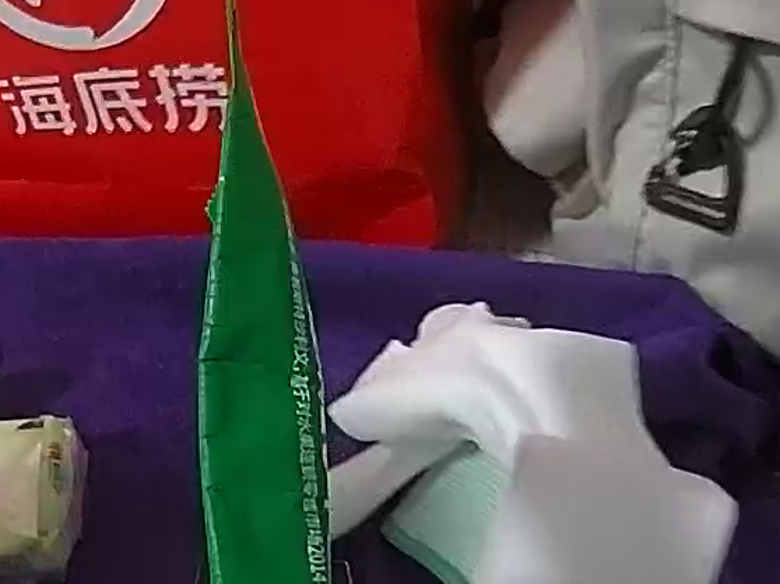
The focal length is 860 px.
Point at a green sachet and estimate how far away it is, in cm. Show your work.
Location: (266, 523)
Endpoints: (208, 563), (328, 557)
Span in the image = sqrt((328 - 208)**2 + (563 - 557)**2) = 120 px
Physical span ~ 1.2 cm
Distance from the camera = focal length * physical span / span in the image = 860 * 1.2 / 120 = 8.6 cm
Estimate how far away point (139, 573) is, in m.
0.267
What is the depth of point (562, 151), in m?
0.284
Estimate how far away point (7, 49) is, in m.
0.290
